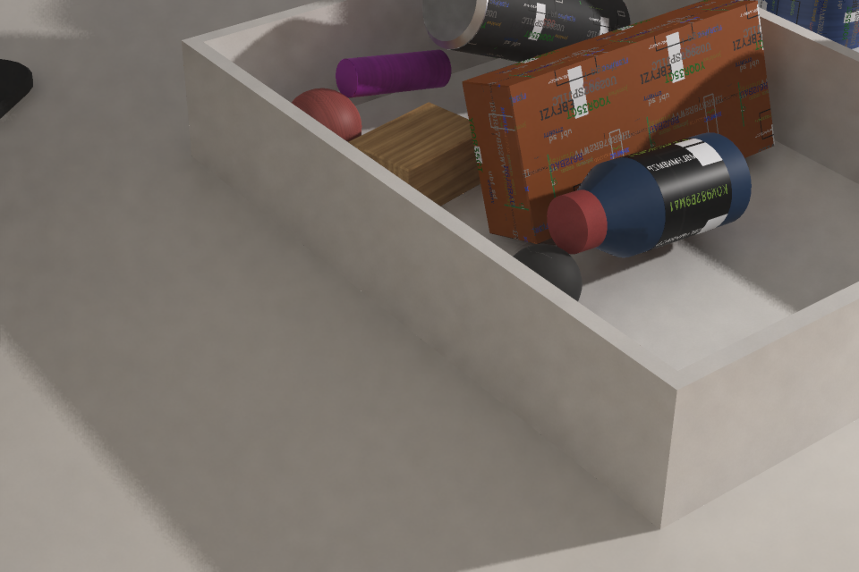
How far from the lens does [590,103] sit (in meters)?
0.826

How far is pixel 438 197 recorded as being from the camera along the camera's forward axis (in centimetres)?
87.1

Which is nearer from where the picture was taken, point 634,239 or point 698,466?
point 698,466

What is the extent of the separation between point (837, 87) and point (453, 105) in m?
0.234

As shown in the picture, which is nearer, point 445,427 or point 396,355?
point 445,427

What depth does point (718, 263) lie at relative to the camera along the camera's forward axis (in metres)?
0.831

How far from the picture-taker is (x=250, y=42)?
906mm

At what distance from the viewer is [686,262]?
0.831m

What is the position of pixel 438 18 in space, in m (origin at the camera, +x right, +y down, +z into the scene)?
(0.005, -0.154, 0.899)

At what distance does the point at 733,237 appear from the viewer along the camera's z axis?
2.797 feet

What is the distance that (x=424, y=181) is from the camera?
0.856 meters

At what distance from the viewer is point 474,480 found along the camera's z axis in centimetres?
69.0

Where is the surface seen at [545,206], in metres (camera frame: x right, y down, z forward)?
(0.061, -0.042, 0.820)

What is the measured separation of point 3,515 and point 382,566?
0.544 ft

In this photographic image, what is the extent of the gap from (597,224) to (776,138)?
22.5cm

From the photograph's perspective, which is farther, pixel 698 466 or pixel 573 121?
pixel 573 121

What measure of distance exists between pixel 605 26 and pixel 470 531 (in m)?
0.395

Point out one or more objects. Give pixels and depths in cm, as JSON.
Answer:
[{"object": "bottle", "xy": [653, 197], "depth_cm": 77.5}, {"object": "box", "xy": [615, 105], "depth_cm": 83.6}]
